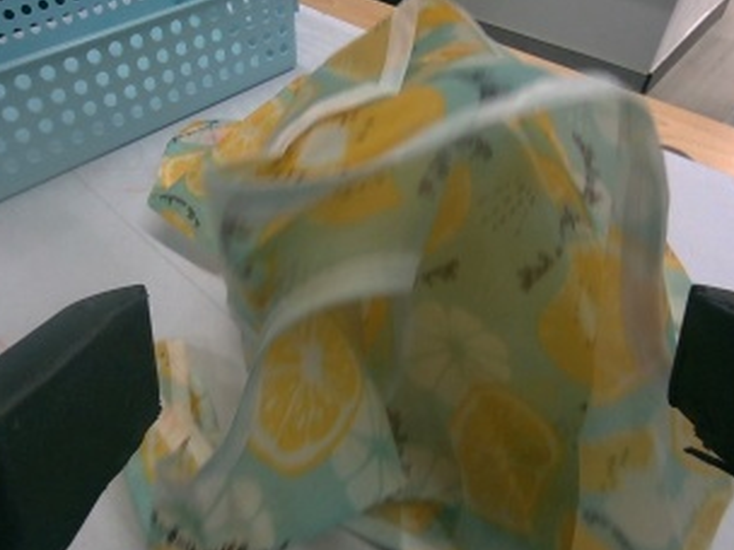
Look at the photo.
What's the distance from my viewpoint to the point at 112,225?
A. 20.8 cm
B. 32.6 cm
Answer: B.
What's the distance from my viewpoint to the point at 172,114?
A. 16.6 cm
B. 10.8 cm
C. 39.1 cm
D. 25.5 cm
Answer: C.
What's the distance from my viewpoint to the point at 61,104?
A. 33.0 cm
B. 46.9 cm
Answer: A.
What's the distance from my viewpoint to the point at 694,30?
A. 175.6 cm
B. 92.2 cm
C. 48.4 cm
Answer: A.
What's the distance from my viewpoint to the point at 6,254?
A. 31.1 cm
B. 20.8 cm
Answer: A.
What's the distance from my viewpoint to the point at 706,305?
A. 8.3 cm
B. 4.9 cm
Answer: A.
